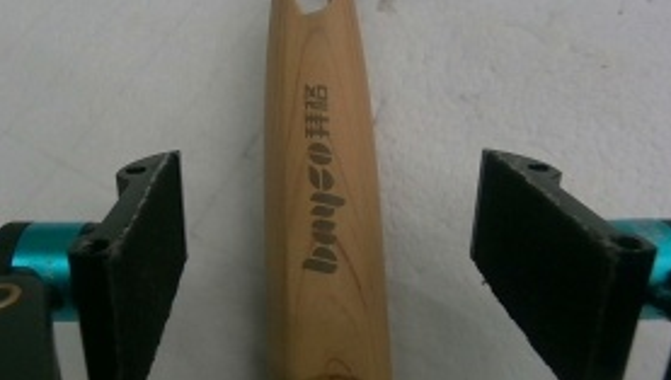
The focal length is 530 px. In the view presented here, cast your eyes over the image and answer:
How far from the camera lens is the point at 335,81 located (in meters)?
0.11

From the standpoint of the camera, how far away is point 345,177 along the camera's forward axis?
0.10 meters

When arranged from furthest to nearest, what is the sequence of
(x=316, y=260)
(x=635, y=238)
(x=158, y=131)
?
(x=158, y=131), (x=316, y=260), (x=635, y=238)

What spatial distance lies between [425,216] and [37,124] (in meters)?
0.10

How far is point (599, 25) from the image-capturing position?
15.3 centimetres

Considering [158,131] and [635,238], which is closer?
[635,238]

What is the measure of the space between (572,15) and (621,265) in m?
0.11

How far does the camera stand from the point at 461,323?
0.11 metres

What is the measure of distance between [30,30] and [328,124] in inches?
3.96

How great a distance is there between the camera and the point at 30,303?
59 millimetres

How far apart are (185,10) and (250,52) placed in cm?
2.6

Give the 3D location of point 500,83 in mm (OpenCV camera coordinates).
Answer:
(42, -28, 142)

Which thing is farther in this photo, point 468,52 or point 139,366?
point 468,52

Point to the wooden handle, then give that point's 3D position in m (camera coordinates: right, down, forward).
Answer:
[325, 206], at (-0.002, 0.003, 0.100)

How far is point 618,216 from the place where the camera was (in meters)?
0.13

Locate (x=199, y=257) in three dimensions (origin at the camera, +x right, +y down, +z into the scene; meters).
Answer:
(-0.031, 0.015, 0.116)

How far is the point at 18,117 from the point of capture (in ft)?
0.43

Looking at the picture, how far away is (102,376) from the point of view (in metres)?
0.07
